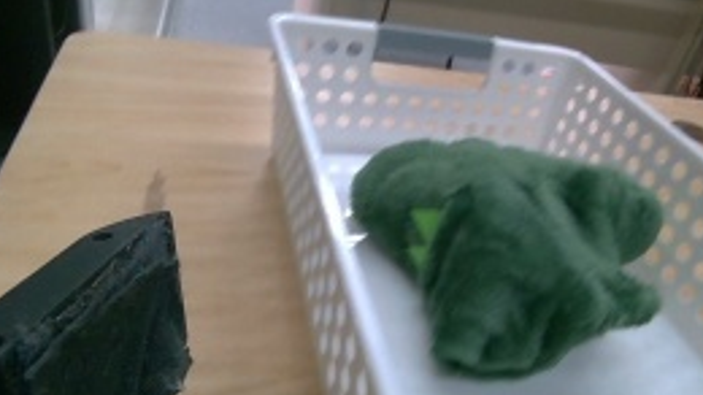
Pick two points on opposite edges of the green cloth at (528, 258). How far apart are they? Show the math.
Real size ≈ 12.9 cm
Edges: (388, 258), (639, 258)
Apparent size = 639 - 388 = 251 px
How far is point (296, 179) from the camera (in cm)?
26.7
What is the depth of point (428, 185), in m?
0.279
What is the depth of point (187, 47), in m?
0.468
